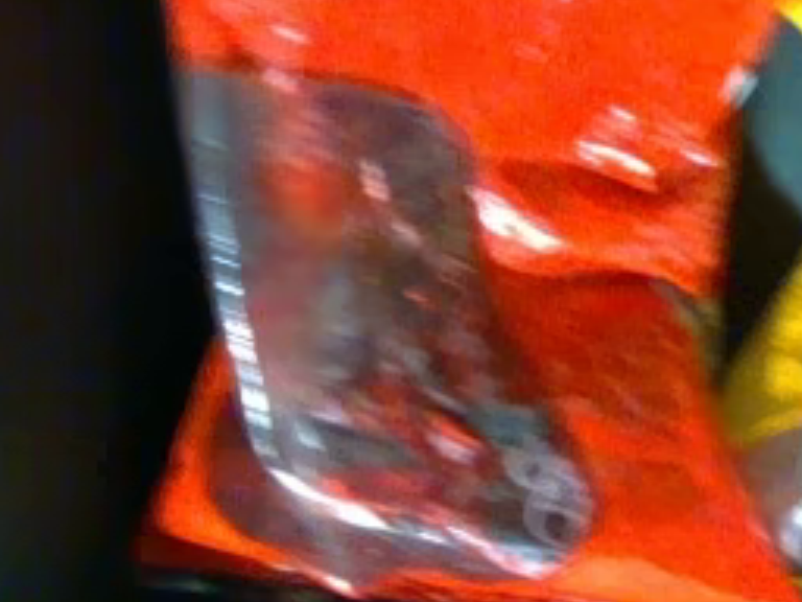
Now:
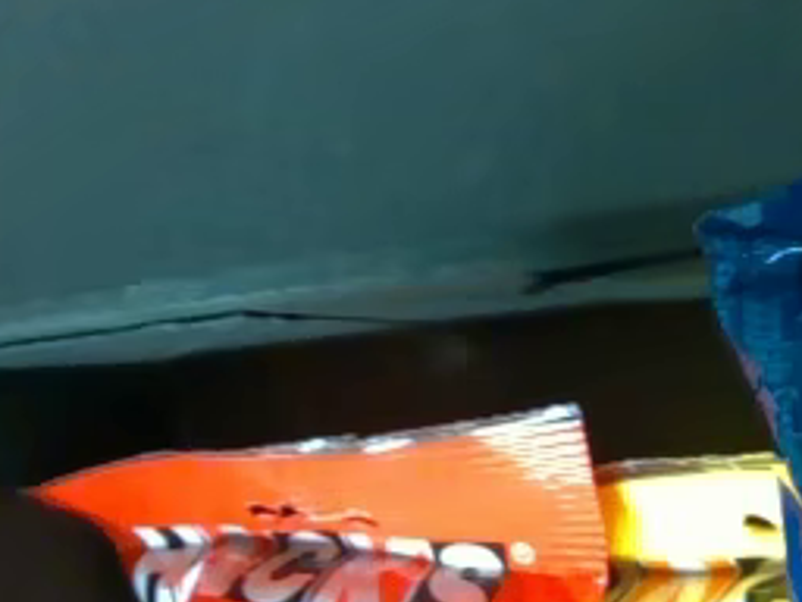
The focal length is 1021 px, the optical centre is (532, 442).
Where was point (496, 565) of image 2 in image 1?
out of view
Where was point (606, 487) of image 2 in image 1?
out of view
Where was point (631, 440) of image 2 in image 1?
out of view
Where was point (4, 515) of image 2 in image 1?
out of view
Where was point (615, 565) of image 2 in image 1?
out of view
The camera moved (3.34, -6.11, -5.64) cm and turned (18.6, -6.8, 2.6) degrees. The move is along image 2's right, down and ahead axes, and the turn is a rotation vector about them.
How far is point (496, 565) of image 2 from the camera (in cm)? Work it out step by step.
Match in image 1: out of view, so can't triangulate
Depth ≈ 16.7 cm
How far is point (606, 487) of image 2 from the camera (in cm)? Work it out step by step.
Match in image 1: out of view, so can't triangulate
Depth ≈ 15.6 cm
